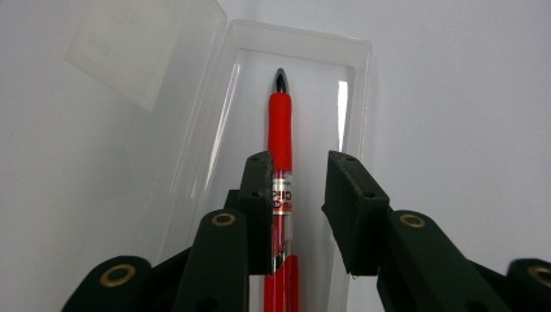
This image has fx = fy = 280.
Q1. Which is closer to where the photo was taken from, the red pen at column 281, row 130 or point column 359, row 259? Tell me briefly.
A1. Point column 359, row 259 is the nearer one.

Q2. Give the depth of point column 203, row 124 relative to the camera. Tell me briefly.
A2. I'd say 14.7 cm.

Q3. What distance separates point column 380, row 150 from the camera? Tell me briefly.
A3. Roughly 14.3 cm from the viewpoint.

